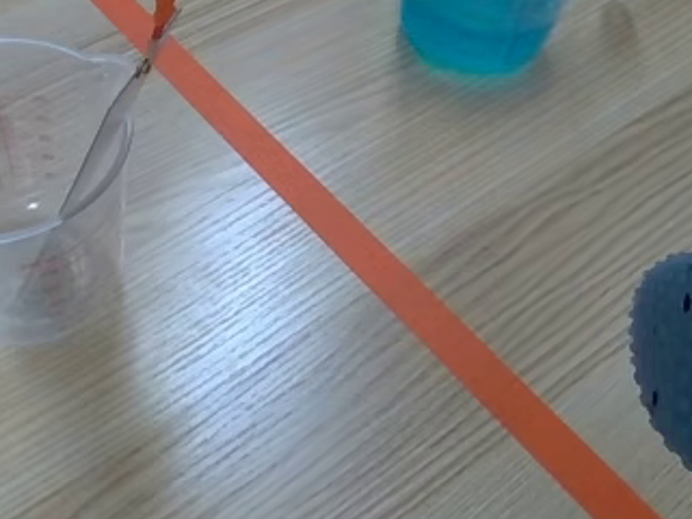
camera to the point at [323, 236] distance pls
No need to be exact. It's about 0.37m away.
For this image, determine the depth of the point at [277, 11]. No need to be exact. It's roughly 0.45m from the lens.
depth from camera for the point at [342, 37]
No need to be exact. It's about 0.45m away.
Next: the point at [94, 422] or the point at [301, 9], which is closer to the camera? Pretty sure it's the point at [94, 422].
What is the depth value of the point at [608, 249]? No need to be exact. Around 0.39m.
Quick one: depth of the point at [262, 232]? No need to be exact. Roughly 0.37m from the viewpoint.
